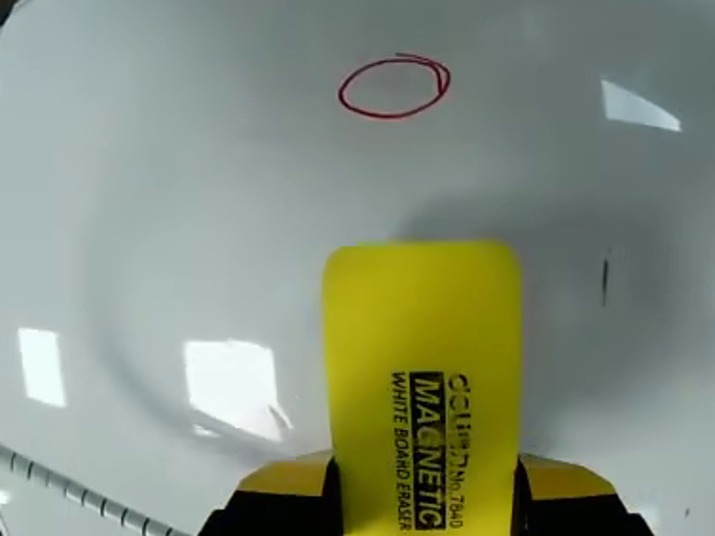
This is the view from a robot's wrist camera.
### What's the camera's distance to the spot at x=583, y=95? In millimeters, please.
139

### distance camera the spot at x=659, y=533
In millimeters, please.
128

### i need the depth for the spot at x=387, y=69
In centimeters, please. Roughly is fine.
15

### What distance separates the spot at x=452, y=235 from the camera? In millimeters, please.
146

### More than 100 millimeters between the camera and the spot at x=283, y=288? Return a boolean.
true

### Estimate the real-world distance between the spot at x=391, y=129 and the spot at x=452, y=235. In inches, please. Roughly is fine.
2

